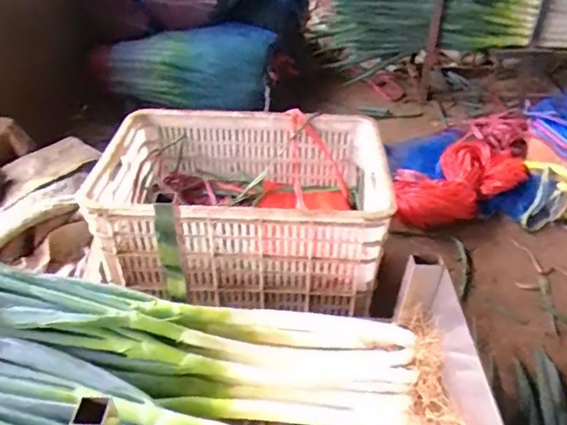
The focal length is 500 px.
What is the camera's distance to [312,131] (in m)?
1.02

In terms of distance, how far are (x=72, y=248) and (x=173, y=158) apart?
0.960 feet

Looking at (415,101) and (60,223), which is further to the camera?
(415,101)

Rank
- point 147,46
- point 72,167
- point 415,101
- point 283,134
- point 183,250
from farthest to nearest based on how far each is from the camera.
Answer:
point 415,101 > point 147,46 > point 72,167 > point 283,134 > point 183,250

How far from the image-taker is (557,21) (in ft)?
5.22

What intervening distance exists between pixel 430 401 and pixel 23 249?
0.86 metres

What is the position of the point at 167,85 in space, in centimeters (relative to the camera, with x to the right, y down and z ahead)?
(-35.6, -38.9, 152.9)

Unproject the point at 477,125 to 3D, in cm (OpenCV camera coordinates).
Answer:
(57.2, -25.6, 147.4)

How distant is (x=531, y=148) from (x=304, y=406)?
98.4cm

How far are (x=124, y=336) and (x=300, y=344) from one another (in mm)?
239

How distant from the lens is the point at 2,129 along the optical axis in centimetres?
116.0

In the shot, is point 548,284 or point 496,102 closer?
point 548,284

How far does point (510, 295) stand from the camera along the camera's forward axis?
104.6 centimetres

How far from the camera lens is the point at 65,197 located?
3.403ft

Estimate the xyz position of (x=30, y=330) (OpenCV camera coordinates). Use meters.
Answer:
(-0.301, 0.140, 0.593)

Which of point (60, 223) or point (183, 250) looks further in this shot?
point (60, 223)

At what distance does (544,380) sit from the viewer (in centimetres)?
84.3

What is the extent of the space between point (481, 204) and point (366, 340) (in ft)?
2.22

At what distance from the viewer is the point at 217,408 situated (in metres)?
0.60

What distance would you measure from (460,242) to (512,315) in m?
0.20

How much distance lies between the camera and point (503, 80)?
179.9 cm

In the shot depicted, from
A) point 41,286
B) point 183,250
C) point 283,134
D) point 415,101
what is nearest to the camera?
point 41,286

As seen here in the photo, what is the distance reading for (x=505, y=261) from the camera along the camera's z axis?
1115mm
